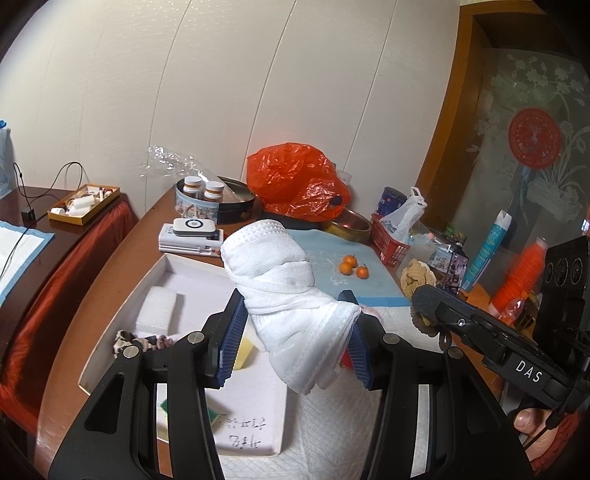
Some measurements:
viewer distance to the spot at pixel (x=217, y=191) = 59.0 cm.
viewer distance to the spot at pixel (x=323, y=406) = 26.0 cm.
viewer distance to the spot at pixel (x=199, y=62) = 56.4 cm.
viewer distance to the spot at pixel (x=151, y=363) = 6.1 cm.
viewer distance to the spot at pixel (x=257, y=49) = 57.9 cm.
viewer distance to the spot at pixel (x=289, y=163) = 61.4 cm.
